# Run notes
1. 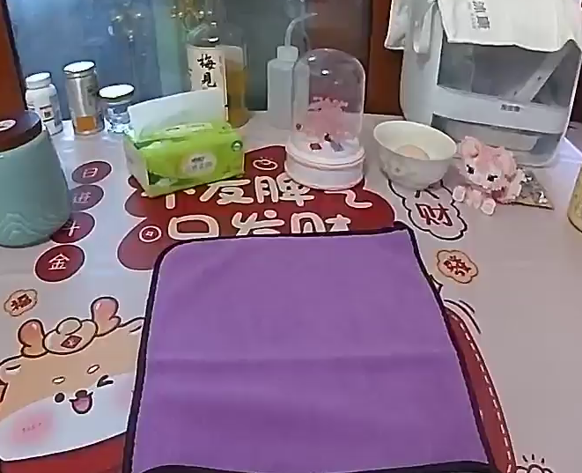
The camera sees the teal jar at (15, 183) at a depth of 53.2 centimeters.
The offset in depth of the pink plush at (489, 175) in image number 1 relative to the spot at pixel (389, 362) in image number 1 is 20.9 centimeters.
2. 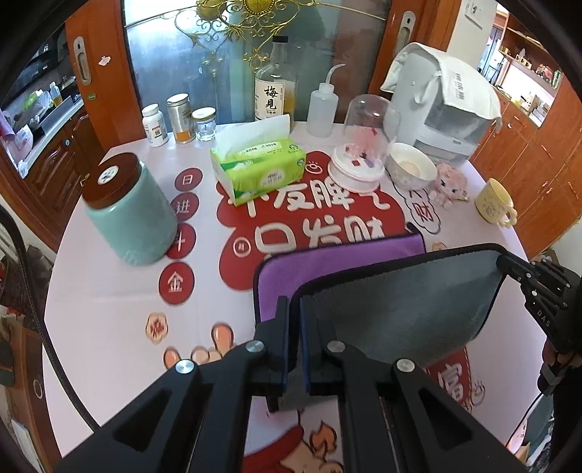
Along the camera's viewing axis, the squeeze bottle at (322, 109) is 41.8 centimeters out.
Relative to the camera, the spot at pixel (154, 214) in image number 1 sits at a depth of 63.7 centimeters.
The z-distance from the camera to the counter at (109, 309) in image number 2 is 24.2 centimeters.
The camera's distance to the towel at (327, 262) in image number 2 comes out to 30.8 centimeters.
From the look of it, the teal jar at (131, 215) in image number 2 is 20.9 centimeters from the camera.
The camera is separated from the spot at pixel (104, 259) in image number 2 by 27.9 centimeters.
